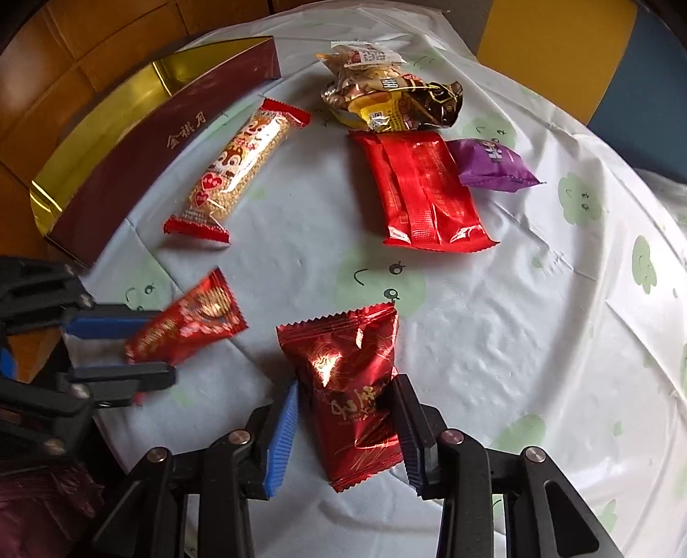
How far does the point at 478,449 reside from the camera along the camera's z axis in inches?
2.42

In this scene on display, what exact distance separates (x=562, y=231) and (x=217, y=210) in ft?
0.747

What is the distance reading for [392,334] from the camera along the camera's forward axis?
106 millimetres

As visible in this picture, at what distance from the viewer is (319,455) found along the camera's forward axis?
0.110 meters

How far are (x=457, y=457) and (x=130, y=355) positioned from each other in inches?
5.36

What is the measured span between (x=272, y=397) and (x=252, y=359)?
0.071 ft

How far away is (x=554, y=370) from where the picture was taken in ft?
0.398

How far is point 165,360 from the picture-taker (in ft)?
0.336

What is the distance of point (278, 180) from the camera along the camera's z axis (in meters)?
0.176

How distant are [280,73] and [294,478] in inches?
13.78

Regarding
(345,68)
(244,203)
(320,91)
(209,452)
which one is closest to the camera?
(209,452)

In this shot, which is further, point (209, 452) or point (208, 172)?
point (208, 172)

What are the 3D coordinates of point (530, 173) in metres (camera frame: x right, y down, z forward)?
(0.117, -0.070, 0.142)

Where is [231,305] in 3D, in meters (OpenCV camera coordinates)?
(-0.047, 0.010, 0.112)

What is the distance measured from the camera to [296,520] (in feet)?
0.315

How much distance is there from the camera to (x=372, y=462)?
0.094m

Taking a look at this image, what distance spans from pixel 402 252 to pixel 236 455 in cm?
12.5

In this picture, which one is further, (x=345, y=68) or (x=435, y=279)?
(x=345, y=68)

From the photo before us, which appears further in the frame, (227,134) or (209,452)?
(227,134)

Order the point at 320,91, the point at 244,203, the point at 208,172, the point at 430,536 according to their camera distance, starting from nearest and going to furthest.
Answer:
the point at 430,536, the point at 208,172, the point at 244,203, the point at 320,91

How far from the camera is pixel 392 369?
10.4cm

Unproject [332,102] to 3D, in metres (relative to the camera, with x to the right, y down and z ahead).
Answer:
(-0.008, -0.125, 0.173)

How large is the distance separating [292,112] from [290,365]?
0.553 feet
